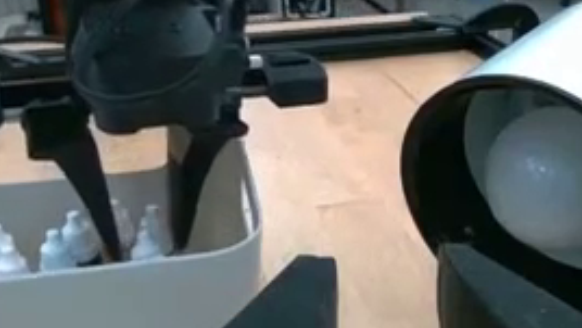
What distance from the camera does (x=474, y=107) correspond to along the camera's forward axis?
0.29 meters

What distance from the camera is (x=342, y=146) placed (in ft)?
1.86

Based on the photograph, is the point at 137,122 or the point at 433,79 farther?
the point at 433,79

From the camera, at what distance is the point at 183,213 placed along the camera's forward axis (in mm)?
353

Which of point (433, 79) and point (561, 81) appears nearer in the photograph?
point (561, 81)

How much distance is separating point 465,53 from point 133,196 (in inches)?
19.01

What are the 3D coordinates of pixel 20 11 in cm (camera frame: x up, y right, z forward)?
(53.5, -94.6, 248.3)

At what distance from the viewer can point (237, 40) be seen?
27.5 centimetres

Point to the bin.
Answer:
(14, 268)

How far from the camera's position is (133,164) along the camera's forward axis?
0.55 m

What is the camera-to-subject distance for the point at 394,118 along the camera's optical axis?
622 mm

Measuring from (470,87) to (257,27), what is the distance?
1.834 feet

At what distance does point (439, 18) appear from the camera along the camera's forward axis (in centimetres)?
78.7

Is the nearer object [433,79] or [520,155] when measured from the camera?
[520,155]

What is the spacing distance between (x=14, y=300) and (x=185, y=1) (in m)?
0.13

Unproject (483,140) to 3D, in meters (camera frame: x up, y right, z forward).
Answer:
(0.010, 0.080, 0.290)

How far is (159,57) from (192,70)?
0.01 m

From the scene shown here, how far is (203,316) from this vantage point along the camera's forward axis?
28.1cm
